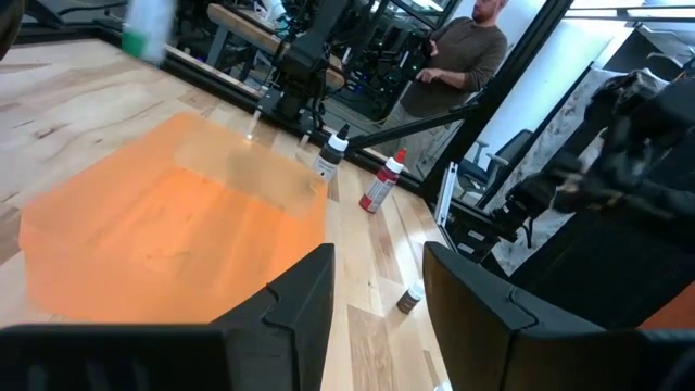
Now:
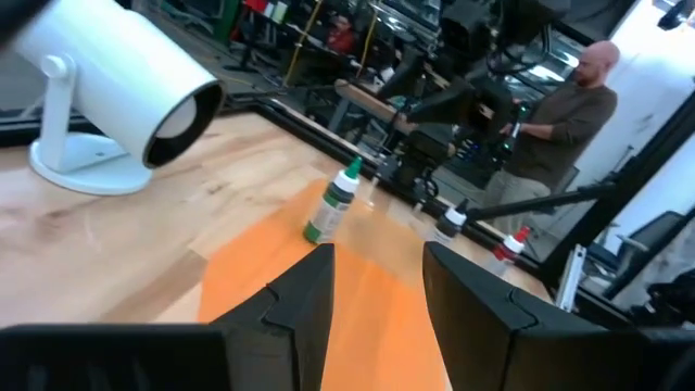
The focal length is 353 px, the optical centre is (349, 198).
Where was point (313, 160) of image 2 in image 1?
[182, 94]
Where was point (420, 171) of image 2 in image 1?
[304, 101]
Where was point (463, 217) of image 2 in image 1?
[344, 143]
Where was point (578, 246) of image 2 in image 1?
[451, 163]
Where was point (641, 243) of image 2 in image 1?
[504, 159]
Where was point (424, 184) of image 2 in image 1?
[311, 116]
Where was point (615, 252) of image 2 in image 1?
[485, 169]
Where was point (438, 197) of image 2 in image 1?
[324, 127]
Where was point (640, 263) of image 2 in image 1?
[503, 176]
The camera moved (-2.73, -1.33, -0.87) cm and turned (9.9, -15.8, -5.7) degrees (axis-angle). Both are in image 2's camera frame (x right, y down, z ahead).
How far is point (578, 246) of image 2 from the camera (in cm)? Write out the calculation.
In image 1: (451, 163)
Lens distortion: small
Without the rotation = (451, 163) rotated by (-9.9, 15.8, 5.7) degrees = (569, 241)
Parallax in x = 569 - 578 = -9 px, too small to triangulate
Estimated depth: about 73.6 cm
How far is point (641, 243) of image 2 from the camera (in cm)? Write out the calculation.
In image 1: (504, 159)
Lens distortion: small
Without the rotation = (504, 159) rotated by (-9.9, 15.8, 5.7) degrees = (641, 243)
Parallax in x = 641 - 641 = 0 px, too small to triangulate
Estimated depth: about 262.9 cm
